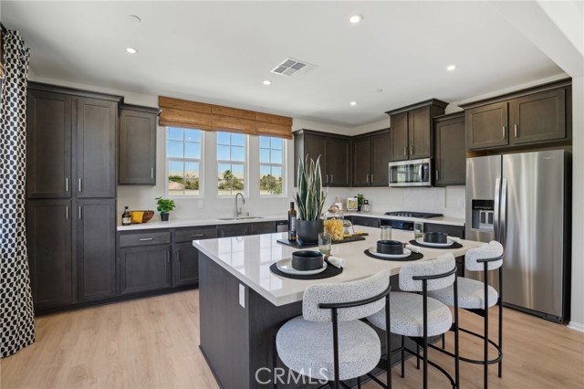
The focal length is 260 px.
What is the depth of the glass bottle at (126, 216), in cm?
335.5
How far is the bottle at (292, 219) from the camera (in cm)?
221.2
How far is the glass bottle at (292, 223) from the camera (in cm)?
221.2
